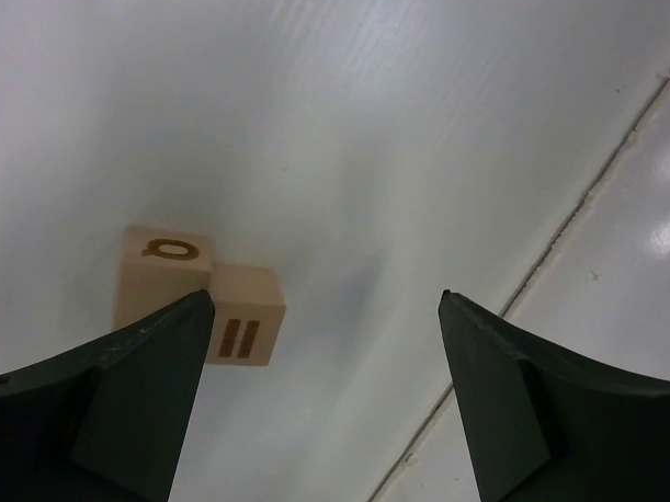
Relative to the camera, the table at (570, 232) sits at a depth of 23.4 centimetres.
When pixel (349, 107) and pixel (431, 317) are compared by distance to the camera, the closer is pixel (349, 107).
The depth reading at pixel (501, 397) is 9.4 centimetres.
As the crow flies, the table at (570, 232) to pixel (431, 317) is 9.1 centimetres.
